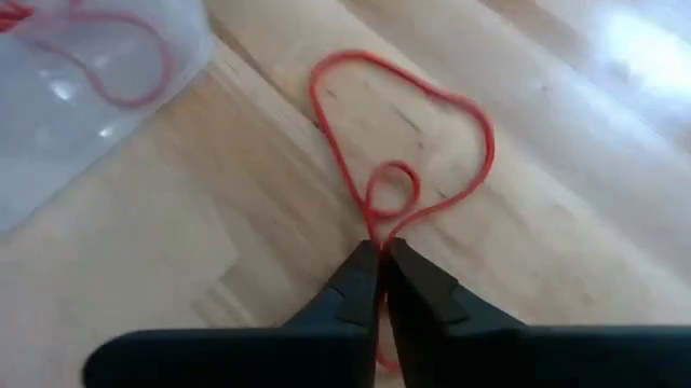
[request] How far back from the lens is the point at (x=432, y=273)?
[reply] ~0.078 m
[request] What distance is there between the point at (x=332, y=253) and the point at (x=625, y=92)?
[reply] ~0.131 m
[request] Judging from the image, how far is the point at (x=116, y=260) from the point at (x=108, y=243)?
[reply] ~0.007 m
[request] State how much farther from the camera the point at (x=625, y=92) is than the point at (x=58, y=363).
[reply] ~0.034 m
[request] From this vantage point, how far off is the point at (x=116, y=260)?
[reply] ~0.112 m
